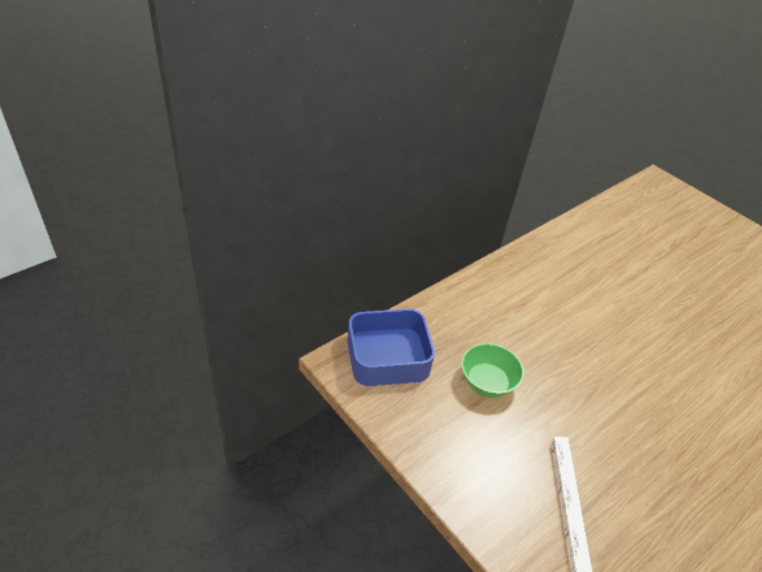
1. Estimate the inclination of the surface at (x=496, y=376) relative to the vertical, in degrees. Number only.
89
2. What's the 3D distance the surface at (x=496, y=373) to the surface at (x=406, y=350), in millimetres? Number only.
138
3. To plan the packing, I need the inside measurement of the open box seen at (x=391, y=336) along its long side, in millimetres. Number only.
110
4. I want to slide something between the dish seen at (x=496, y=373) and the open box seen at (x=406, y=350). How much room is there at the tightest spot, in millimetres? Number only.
41
